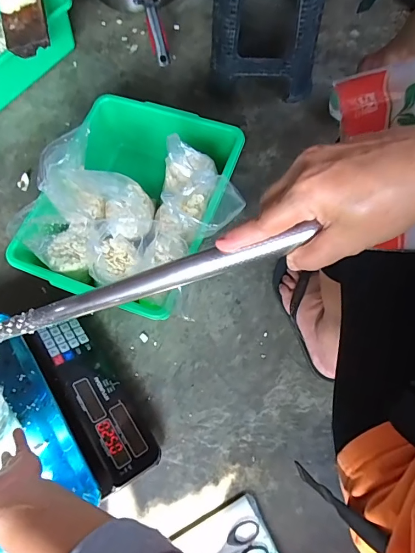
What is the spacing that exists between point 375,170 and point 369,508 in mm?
278

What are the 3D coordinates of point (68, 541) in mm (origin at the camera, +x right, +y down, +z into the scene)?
(-112, 212, 305)

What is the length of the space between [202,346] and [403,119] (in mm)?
472

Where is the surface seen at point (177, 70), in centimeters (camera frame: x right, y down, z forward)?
(-7.3, -49.0, 90.7)

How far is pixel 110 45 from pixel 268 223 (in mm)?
955

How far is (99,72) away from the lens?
3.081 ft

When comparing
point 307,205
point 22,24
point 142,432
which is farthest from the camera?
point 22,24

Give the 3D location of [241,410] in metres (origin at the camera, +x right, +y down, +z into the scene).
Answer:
(0.055, 0.223, 0.652)

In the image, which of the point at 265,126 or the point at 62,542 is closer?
the point at 62,542

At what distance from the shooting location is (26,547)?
30.5cm

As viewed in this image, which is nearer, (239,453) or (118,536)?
(118,536)

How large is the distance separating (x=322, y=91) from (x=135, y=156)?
44.8cm

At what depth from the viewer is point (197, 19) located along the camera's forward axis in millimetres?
992

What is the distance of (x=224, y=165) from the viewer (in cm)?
76.6

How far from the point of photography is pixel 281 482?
61.8 cm

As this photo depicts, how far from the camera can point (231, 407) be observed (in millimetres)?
654

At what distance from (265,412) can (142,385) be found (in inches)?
8.38

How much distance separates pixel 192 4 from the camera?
100.0cm

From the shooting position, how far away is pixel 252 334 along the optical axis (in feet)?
2.295

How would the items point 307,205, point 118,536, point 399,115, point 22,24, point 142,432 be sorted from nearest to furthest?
point 307,205 → point 118,536 → point 399,115 → point 142,432 → point 22,24

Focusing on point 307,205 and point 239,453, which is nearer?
point 307,205

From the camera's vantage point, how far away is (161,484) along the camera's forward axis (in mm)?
619

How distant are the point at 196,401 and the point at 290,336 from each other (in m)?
0.199
